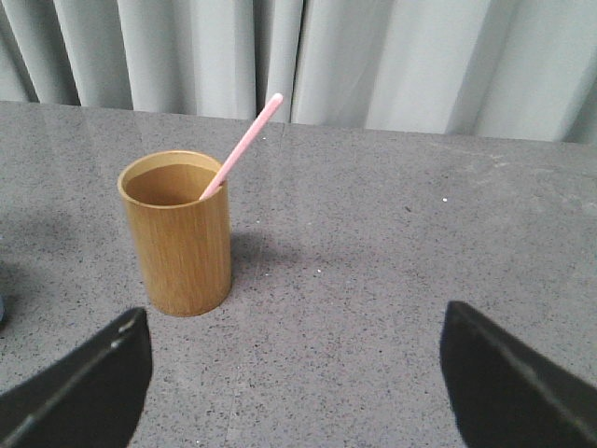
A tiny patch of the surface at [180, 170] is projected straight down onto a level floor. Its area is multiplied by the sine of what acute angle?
Roughly 6 deg

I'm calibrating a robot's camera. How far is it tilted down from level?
Roughly 41 deg

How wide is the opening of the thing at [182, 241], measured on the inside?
Roughly 0.07 metres

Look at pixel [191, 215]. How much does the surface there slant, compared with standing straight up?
Roughly 3 deg

